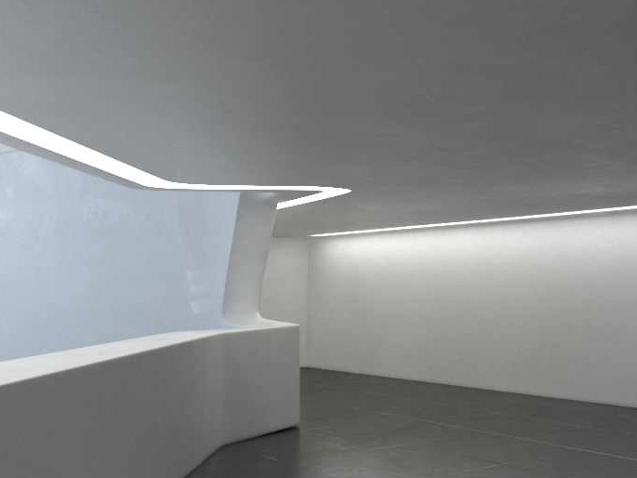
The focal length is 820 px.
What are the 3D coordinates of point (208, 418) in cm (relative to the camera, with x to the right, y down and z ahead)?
(-151, 246, 1117)

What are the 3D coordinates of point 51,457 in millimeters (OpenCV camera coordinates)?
(-2039, 1666, 6126)

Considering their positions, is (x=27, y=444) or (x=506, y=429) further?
(x=506, y=429)

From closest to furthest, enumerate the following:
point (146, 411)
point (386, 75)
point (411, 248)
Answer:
point (386, 75) → point (146, 411) → point (411, 248)

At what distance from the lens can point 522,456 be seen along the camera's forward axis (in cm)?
1148

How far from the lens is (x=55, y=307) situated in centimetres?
1940

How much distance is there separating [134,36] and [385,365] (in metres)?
17.8

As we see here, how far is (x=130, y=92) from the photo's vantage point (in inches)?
245

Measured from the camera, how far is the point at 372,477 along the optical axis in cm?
1005

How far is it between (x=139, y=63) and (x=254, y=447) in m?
7.65

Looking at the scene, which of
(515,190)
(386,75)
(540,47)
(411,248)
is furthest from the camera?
(411,248)

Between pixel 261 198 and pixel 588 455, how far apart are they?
6559 mm

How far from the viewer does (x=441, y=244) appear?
20.5 m

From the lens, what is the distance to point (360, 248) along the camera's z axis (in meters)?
22.9

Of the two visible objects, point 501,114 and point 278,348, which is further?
point 278,348

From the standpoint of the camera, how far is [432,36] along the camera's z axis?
5.23m

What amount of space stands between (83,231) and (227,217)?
567 cm

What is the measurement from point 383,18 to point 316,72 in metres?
1.14

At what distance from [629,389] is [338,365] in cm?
888

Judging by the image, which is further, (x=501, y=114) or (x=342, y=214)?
(x=342, y=214)

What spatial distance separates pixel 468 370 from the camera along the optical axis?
19.7 m

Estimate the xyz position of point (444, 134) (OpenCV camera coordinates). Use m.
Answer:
(1.29, -1.07, 8.63)

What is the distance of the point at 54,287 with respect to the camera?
19.4 m
